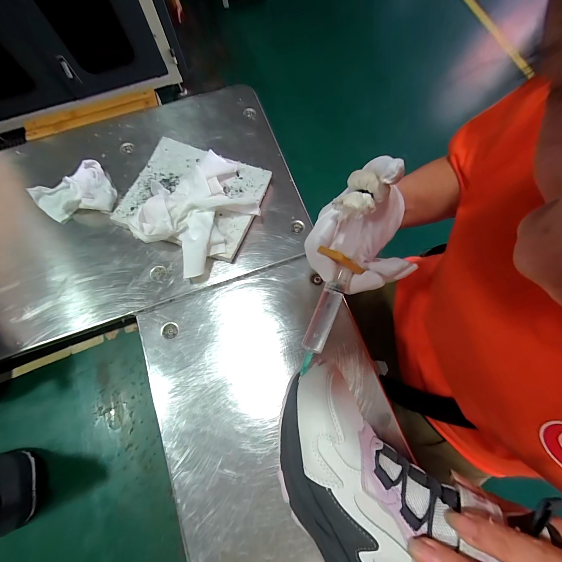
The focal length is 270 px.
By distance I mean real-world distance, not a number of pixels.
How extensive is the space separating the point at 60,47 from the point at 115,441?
1494mm

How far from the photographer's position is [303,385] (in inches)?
8.10

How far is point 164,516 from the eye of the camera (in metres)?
0.287

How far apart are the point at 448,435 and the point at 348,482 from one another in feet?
0.957

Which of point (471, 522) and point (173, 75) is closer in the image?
point (471, 522)

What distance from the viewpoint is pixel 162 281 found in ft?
1.064

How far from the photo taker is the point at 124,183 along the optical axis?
0.364 meters

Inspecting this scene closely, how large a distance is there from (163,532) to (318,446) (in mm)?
234

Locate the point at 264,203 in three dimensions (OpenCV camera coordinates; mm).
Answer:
(-22, -102, 352)

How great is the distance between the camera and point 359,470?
0.585ft

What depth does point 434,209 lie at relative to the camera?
0.327 m

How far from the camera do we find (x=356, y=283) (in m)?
0.215

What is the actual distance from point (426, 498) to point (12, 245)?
1250mm

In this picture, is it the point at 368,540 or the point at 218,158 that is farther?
the point at 218,158

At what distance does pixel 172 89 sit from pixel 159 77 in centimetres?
8.4

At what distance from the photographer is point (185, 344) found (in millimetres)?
301

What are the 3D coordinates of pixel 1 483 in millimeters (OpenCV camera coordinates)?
(-278, 201, 267)

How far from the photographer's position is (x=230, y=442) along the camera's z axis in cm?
27.5

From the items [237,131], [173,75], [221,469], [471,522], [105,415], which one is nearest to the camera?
[471,522]

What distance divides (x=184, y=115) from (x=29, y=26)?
46.95 inches

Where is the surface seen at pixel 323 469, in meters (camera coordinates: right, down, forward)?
(0.029, 0.127, 0.180)

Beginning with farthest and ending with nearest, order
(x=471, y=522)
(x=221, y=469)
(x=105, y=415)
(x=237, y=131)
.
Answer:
1. (x=237, y=131)
2. (x=105, y=415)
3. (x=221, y=469)
4. (x=471, y=522)

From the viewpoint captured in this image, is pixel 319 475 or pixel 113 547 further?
pixel 113 547
